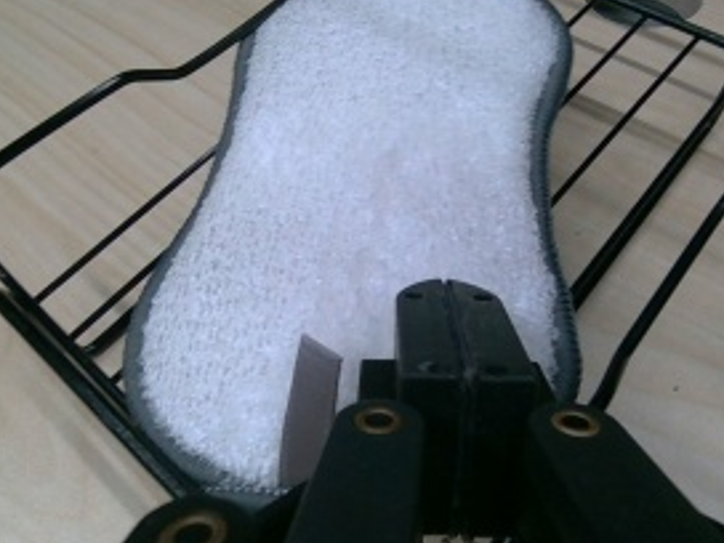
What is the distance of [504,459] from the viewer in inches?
3.00

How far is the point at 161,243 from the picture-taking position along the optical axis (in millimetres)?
198

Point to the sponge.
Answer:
(381, 177)

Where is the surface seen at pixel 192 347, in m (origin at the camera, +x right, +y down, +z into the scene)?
(-0.035, 0.016, 0.123)

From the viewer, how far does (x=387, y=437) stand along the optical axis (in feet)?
0.22

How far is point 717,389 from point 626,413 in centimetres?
2.6

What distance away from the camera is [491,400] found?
0.246 ft

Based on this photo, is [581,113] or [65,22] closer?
[581,113]

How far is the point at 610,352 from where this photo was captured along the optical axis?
160mm

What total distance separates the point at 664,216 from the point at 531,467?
0.472 ft

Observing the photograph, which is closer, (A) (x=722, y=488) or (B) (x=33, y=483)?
(A) (x=722, y=488)

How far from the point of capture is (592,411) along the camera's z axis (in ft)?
0.23

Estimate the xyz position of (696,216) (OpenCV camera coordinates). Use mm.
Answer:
(107, -18, 181)

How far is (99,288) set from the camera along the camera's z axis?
19.1cm

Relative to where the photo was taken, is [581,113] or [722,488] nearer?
[722,488]

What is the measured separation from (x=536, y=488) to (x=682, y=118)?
0.18 meters

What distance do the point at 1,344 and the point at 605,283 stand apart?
0.19 m

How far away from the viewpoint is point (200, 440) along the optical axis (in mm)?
106
